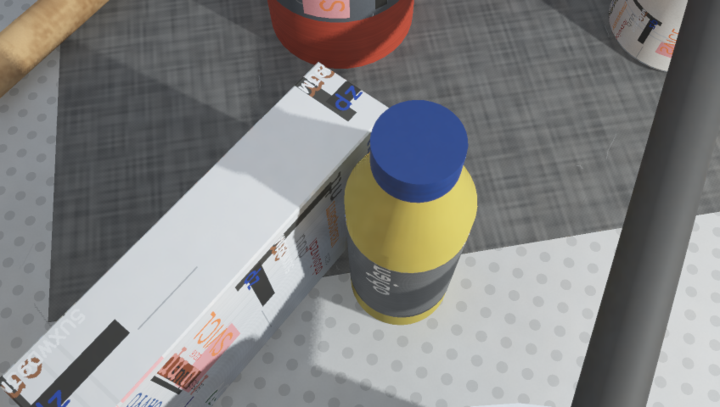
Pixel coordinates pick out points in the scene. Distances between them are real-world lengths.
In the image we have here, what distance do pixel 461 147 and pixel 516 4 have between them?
234 millimetres

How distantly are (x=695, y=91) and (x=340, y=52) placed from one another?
0.192 meters

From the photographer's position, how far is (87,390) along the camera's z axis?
20.2 cm

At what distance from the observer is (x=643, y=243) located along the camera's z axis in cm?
20.7

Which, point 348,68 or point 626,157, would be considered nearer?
point 626,157

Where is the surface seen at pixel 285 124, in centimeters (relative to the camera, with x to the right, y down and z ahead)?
(-2.9, -3.1, 24.4)

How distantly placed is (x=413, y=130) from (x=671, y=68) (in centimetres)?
11.0

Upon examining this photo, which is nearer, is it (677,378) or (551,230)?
(677,378)

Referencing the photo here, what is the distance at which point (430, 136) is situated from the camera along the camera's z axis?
0.190m

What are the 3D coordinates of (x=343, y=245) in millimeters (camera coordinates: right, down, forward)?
(-8, 21, 308)

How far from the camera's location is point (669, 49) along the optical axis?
34.2cm

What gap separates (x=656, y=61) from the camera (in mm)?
353

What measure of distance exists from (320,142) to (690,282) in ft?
0.668

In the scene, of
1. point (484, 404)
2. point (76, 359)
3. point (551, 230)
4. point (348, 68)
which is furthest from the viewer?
point (348, 68)

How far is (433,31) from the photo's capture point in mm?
377

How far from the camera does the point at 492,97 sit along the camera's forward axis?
1.169 feet

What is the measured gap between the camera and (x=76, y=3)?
363 mm

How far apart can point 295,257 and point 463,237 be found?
75mm

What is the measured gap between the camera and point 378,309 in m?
0.285

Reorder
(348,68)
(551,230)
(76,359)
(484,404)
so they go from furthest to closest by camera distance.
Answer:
(348,68) > (551,230) > (484,404) > (76,359)

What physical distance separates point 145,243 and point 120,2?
23.0cm

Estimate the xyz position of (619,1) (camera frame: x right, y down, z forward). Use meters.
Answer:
(0.150, -0.117, 0.357)
